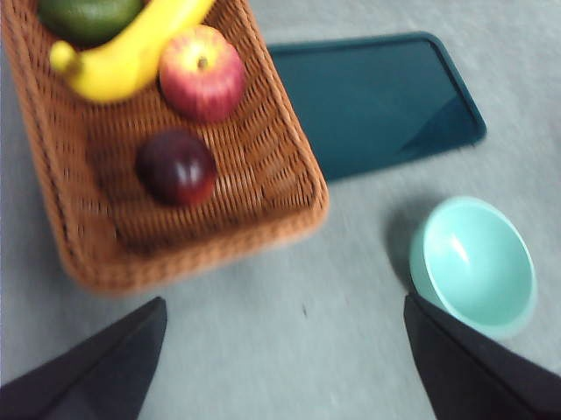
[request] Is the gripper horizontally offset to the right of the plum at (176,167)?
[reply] Yes
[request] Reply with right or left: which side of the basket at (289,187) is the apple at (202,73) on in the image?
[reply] left
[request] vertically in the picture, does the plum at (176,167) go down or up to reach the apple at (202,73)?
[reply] up
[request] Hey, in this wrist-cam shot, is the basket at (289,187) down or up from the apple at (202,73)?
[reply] down
